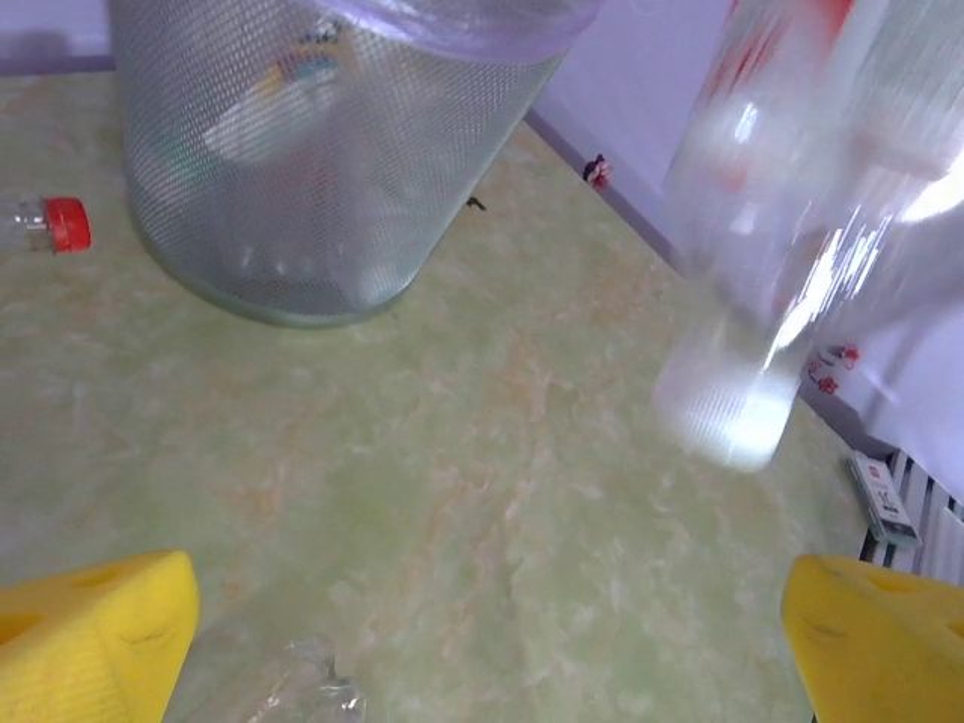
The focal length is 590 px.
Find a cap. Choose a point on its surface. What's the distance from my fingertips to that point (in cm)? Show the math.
Where the fingertips would meet: at (488, 546), depth ≈ 9.5 cm
Cap: at (65, 211), depth ≈ 32.1 cm
Ahead = object depth - fingertip depth = 32.1 - 9.5 = 22.6 cm
Right of the fingertips ≈ -22.9 cm
Down from the fingertips ≈ -11.2 cm
Distance = √(ahead² + right² + down²) = √(22.6² + (-22.9)² + (-11.2)²) = 34.1 cm
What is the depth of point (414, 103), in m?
0.269
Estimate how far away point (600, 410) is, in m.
0.488
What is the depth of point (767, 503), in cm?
51.7
